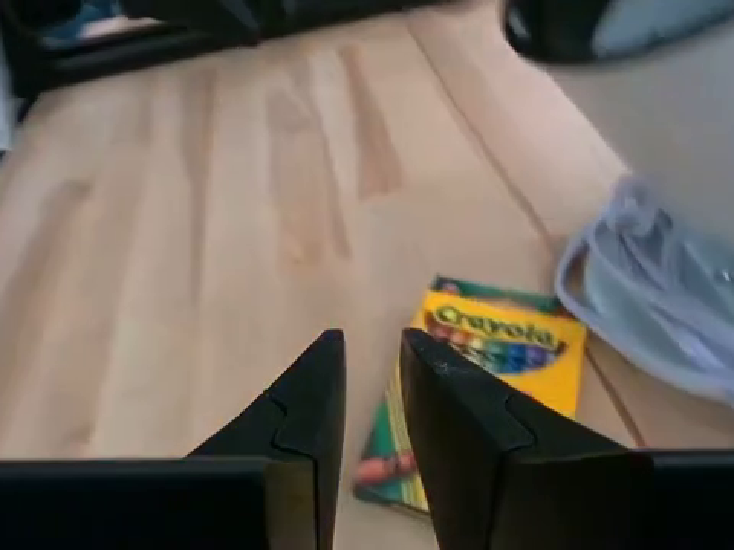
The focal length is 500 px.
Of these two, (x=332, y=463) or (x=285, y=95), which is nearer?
(x=332, y=463)

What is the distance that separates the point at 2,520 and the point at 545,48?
0.462ft

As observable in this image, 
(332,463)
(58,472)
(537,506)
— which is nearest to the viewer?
(58,472)

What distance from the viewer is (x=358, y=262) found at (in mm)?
275

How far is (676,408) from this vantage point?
201 mm

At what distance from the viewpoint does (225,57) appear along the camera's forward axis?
492 millimetres

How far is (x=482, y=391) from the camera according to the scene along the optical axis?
0.077 m

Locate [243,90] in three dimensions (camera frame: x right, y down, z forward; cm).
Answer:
(-11.0, -16.4, 43.5)

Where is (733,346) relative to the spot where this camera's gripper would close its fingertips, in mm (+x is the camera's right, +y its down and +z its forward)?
(113, 5, 56)

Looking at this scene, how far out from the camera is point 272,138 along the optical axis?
37.4 centimetres

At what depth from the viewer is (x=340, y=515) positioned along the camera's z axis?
0.186m

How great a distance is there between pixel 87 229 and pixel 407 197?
21.4 centimetres

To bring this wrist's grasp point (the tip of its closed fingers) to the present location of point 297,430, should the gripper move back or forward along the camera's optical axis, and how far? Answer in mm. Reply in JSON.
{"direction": "back", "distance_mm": 45}

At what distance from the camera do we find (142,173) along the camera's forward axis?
36.3 cm

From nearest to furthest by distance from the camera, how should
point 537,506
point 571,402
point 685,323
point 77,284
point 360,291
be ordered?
point 537,506
point 685,323
point 571,402
point 360,291
point 77,284

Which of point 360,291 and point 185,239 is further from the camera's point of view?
point 185,239

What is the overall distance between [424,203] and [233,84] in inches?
9.86

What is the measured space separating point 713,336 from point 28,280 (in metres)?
0.348

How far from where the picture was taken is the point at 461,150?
0.334 meters

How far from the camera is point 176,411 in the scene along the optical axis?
0.732 feet

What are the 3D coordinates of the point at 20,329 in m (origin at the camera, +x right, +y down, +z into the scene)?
(-0.196, 0.031, 0.267)

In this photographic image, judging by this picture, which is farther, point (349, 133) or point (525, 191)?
point (349, 133)

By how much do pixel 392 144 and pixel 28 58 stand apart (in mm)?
392

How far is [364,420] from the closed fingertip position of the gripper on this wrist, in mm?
111

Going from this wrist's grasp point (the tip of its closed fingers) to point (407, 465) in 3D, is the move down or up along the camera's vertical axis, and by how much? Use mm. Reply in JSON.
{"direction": "down", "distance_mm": 53}

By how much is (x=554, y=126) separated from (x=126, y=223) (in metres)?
0.294

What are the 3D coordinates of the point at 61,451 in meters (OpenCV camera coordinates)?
(-0.138, 0.080, 0.215)
